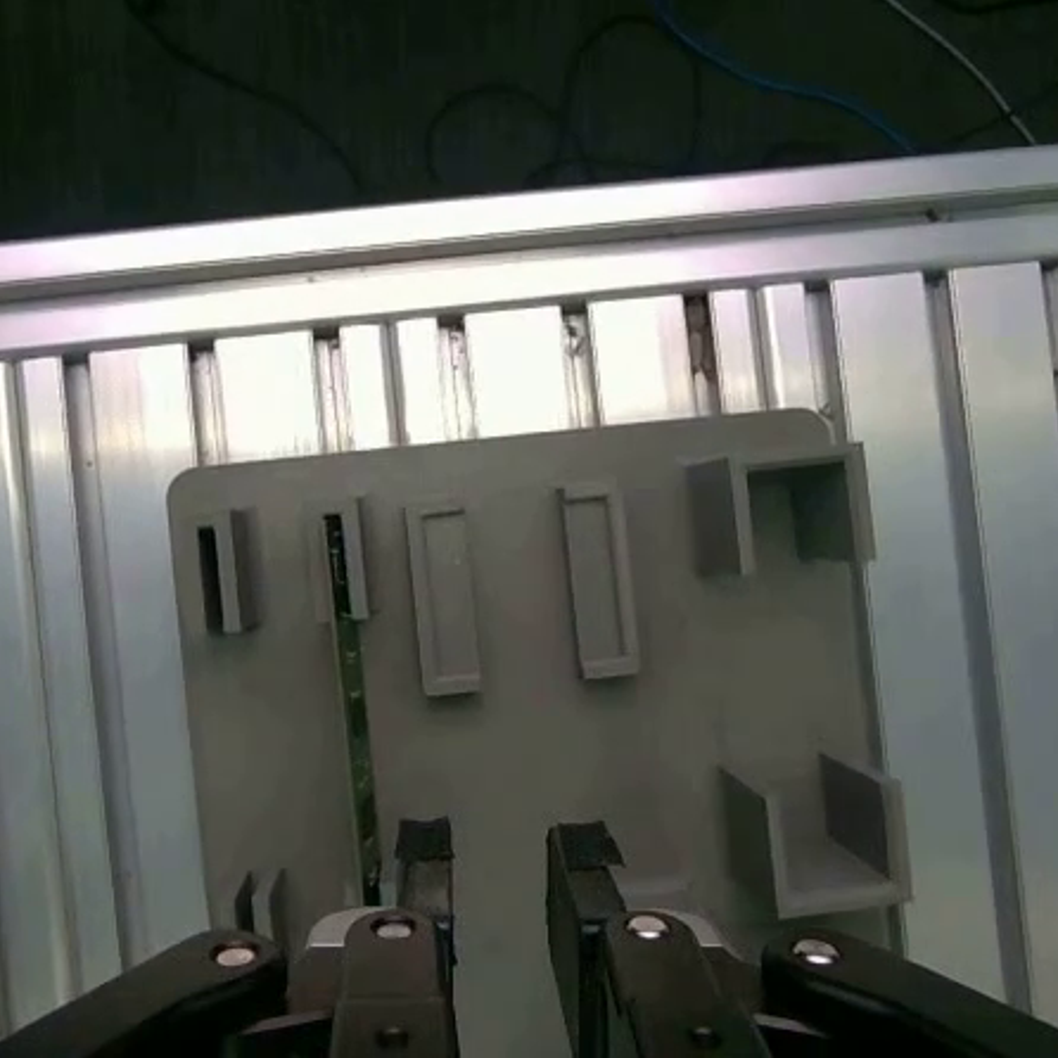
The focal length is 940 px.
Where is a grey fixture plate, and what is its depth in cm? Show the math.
Position in the image: (708, 655)
Opposite edges: (197, 777), (868, 710)
Size in pixels = √((868 - 197)² + (777 - 710)²) = 674 px
True size ≈ 20.9 cm
Depth = focal length × true size / size in pixels = 940 × 20.9 / 674 = 29.1 cm
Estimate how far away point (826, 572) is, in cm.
29.4
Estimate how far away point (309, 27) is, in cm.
114.6
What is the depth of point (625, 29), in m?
1.157
